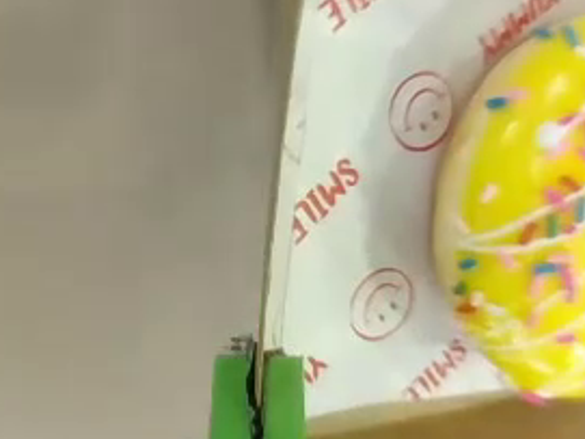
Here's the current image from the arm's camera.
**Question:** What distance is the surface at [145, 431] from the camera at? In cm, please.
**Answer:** about 44.2 centimeters

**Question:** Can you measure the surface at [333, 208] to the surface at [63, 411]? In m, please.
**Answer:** about 0.323 meters

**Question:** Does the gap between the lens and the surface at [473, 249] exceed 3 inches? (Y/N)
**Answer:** Y

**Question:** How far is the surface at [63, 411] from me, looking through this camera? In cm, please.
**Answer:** about 43.5 centimeters

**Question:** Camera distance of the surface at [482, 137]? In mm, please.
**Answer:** about 152 millimeters

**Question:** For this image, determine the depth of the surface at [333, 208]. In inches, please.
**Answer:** about 6.7 inches

